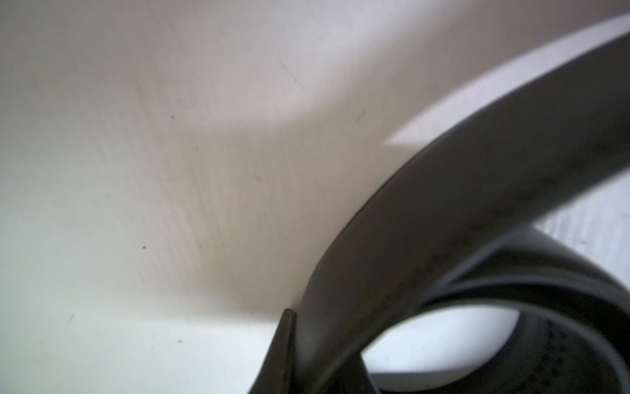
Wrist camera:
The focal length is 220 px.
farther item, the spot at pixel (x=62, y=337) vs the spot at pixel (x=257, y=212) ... spot at pixel (x=62, y=337)
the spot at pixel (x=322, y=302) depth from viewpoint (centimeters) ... 6.8
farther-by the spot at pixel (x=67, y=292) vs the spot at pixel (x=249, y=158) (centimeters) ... 2.7
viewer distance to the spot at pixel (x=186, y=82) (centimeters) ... 6.5
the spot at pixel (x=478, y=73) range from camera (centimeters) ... 6.0
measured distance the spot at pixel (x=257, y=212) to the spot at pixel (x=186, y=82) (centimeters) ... 4.4
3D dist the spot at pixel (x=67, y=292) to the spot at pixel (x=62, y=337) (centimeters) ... 3.3
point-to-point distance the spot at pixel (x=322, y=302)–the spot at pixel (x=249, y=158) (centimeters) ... 4.9
